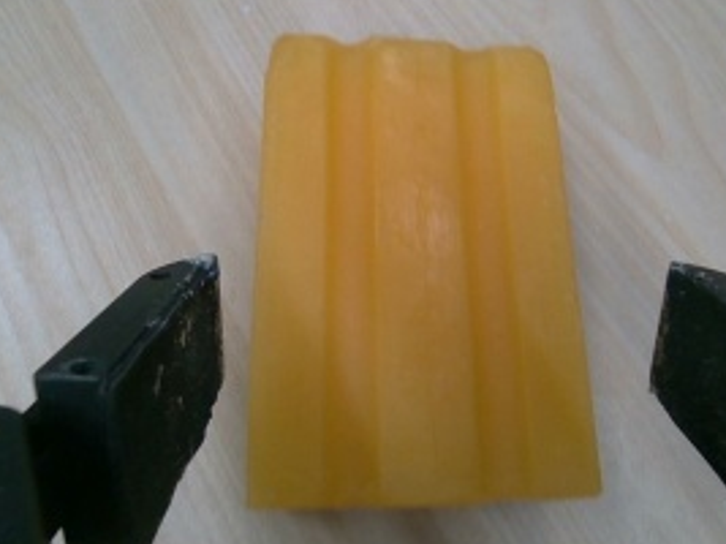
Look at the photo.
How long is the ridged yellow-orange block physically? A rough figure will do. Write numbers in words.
eleven centimetres
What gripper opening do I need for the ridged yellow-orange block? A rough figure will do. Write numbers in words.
seven centimetres
